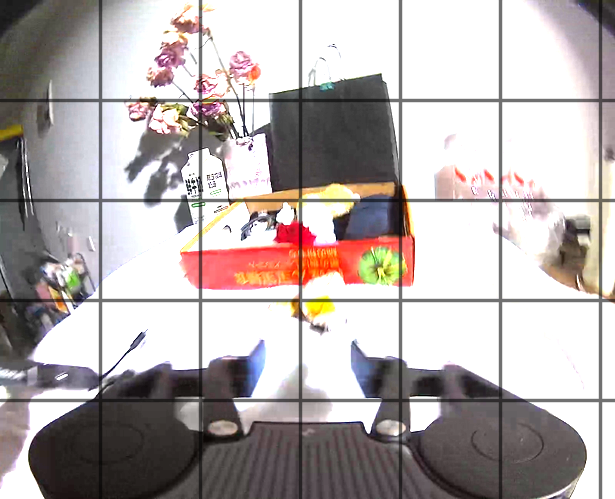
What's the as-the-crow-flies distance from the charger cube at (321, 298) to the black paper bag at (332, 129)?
Roughly 14.2 inches.
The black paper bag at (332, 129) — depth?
Roughly 19.1 inches.
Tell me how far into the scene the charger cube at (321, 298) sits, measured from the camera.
Roughly 11.0 inches.
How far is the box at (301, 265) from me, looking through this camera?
Roughly 13.3 inches.
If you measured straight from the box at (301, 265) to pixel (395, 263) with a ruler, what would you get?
Roughly 4.4 inches.
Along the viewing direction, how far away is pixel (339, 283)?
Roughly 11.5 inches.
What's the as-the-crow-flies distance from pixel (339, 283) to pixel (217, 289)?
Roughly 7.8 inches.
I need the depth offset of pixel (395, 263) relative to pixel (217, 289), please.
Roughly -3.8 inches.
